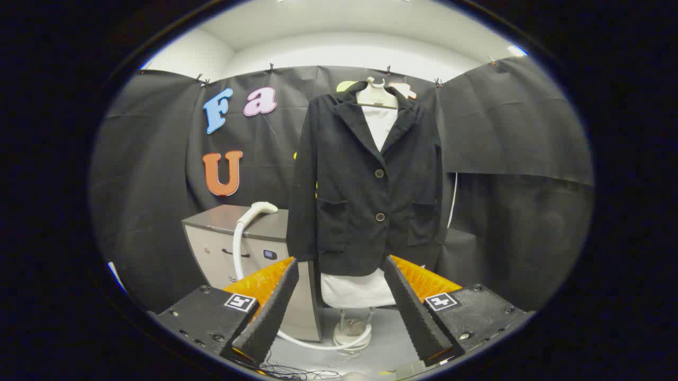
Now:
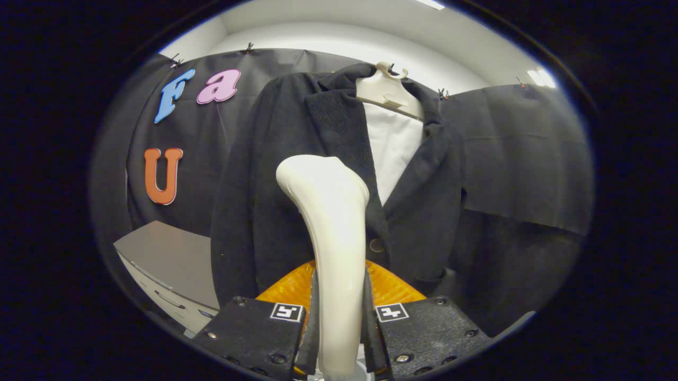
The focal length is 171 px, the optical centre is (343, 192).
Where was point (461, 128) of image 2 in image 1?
[456, 109]
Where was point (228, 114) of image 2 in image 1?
[274, 122]
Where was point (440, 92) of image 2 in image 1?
[436, 81]
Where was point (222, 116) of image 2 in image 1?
[270, 124]
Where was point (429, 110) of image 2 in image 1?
[401, 102]
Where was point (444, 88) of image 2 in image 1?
[438, 78]
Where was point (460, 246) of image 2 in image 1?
[474, 209]
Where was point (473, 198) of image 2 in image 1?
[474, 164]
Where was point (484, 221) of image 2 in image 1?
[489, 183]
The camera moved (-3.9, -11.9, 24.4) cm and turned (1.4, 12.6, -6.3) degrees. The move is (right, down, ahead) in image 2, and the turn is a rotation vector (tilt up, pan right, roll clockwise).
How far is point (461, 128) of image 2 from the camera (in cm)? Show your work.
Same point in image 1: (456, 109)
Lens distortion: too large to triangulate
Estimated depth ≈ 68.9 cm
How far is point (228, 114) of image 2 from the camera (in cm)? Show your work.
Same point in image 1: (274, 122)
Lens distortion: too large to triangulate
Estimated depth ≈ 51.2 cm
